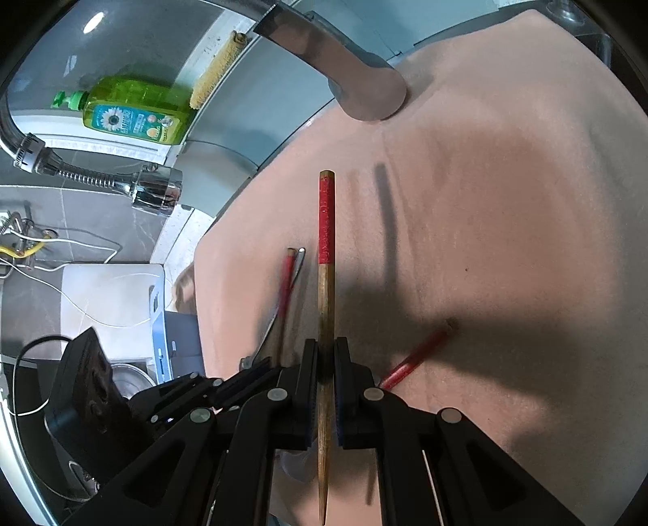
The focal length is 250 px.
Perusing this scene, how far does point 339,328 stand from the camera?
15.7 centimetres

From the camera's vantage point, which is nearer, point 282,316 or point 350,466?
point 350,466

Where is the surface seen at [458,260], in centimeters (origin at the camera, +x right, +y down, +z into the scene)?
(6.4, -0.9, 10.9)

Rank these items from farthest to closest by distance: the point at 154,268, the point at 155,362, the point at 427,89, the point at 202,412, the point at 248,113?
the point at 154,268, the point at 155,362, the point at 248,113, the point at 427,89, the point at 202,412

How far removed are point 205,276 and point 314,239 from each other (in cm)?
22.8

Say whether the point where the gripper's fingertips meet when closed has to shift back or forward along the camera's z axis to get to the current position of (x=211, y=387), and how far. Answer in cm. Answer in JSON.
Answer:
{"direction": "forward", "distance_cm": 2.8}

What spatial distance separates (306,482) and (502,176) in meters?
0.269

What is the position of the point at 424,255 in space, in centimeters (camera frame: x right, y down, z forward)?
(5.1, -1.2, 12.1)

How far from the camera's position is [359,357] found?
0.478 ft

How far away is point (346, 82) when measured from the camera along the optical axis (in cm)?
10.5

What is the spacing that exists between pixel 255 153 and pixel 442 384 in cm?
30.9

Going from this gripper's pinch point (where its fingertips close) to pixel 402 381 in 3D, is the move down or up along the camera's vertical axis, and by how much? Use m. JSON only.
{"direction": "down", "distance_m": 0.019}

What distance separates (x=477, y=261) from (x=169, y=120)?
0.442 m

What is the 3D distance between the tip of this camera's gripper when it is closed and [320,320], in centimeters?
2.3

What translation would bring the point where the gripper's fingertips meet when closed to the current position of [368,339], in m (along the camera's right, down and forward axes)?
(0.024, -0.002, 0.013)

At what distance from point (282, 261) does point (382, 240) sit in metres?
0.092

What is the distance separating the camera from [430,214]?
0.390ft

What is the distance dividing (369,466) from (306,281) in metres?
0.140

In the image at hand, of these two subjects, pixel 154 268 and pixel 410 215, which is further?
pixel 154 268

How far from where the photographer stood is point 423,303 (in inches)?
4.74

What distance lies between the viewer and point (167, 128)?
0.295 meters

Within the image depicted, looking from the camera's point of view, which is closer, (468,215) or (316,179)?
(468,215)

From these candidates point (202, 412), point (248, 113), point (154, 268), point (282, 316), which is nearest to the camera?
point (202, 412)

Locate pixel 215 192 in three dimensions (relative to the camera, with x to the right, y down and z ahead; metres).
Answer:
(-0.163, -0.130, 0.330)

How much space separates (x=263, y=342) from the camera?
0.695 feet

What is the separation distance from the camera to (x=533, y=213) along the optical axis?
0.267 feet

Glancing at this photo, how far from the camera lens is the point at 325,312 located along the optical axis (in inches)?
4.51
